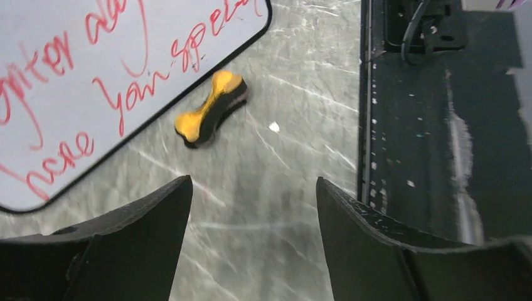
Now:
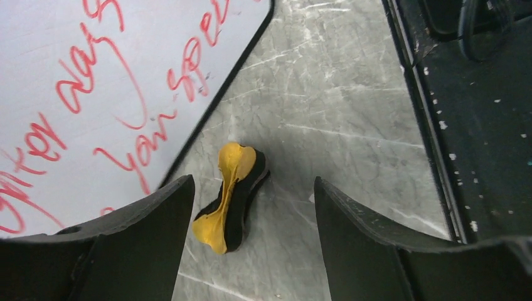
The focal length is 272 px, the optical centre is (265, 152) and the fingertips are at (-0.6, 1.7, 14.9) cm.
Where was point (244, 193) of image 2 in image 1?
[223, 106]
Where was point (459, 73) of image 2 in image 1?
[394, 73]
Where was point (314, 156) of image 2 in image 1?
[282, 100]
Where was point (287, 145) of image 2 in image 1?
[265, 88]
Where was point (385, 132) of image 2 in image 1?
[336, 97]
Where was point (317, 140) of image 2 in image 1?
[288, 90]
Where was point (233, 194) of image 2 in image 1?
[216, 101]
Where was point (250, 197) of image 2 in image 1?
[226, 114]
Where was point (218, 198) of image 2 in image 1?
[202, 104]
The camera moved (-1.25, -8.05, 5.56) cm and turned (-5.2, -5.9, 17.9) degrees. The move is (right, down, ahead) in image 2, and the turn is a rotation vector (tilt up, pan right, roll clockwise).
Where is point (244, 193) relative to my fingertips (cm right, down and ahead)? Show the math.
In image 1: (223, 106)
Lens distortion: small
Corrected for the turn = (223, 106) rotated by (5.2, 5.9, -17.9) degrees = (234, 92)
Disparity in y = 92 - 193 = -101 px
Pixels from centre = 92 - 152 = -60 px
Depth = (focal length * move down - pixels from centre * move ahead) / disparity = (272 * (-8.05) - (-60) * 5.56) / (-101) = (-2189.6 - (-333.6)) / (-101) = -1856 / (-101) = 18.4 cm
Right of the camera = (x - centre x) * depth / focal length = (244 - 265) * 18.4 / 272 = -1.4 cm
Down from the camera = (y - centre y) * depth / focal length = (193 - 152) * 18.4 / 272 = 2.8 cm
Offset = (right, down, depth) - fingertips = (-1.4, 2.8, 18.4) - (-0.6, 1.7, 14.9) = (-0.8, 1.1, 3.5) cm
Between the fingers? no
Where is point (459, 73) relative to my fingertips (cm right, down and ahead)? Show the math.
In image 1: (394, 73)
Lens distortion: small
Corrected for the turn = (394, 73) rotated by (5.2, 5.9, -17.9) degrees = (397, -4)
Disparity in y = -4 - 73 = -77 px
Pixels from centre = -4 - 152 = -156 px
Depth = (focal length * move down - pixels from centre * move ahead) / disparity = (272 * (-8.05) - (-156) * 5.56) / (-77) = (-2189.6 - (-867.36)) / (-77) = -1322.24 / (-77) = 17.2 cm
Right of the camera: about 12.5 cm
Down from the camera: about -5.1 cm
Offset = (right, down, depth) - fingertips = (12.5, -5.1, 17.2) - (-0.6, 1.7, 14.9) = (13.1, -6.8, 2.3) cm
Between the fingers? no
